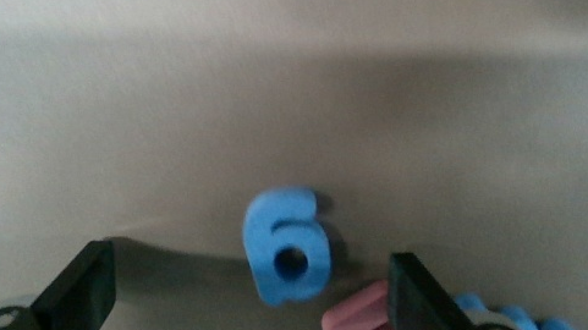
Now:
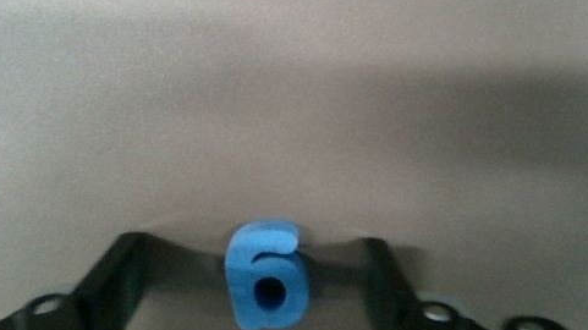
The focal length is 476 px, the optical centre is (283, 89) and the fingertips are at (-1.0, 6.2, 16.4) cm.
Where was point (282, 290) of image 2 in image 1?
[303, 259]
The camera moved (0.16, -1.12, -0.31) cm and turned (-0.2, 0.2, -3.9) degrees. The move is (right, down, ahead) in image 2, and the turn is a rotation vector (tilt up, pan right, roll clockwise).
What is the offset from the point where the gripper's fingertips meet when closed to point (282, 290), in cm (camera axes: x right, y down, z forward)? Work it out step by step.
Match in image 1: (303, 259)
Lens distortion: small
Corrected for the turn = (303, 259) rotated by (0.2, -0.2, 3.9) degrees = (290, 258)
Shift in y = 258 − 290 = -32 px
Pixels from centre = 258 − 89 = 169 px
Depth = (focal length × move down − pixels from centre × move ahead) ÷ shift = (476 × (-1.12) − 169 × (-0.31)) ÷ (-32) = (-533.12 − (-52.39)) ÷ (-32) = -480.73 ÷ (-32) = 15.0 cm
Right of the camera = (x − centre x) × depth ÷ focal length = (282 − 283) × 15.0 ÷ 476 = 0.0 cm
Down from the camera = (y − centre y) × depth ÷ focal length = (290 − 89) × 15.0 ÷ 476 = 6.3 cm
Offset = (right, down, depth) − fingertips = (0.0, 6.3, 15.0) − (-1.0, 6.2, 16.4) = (1.0, 0.1, -1.4) cm
Between the fingers? yes
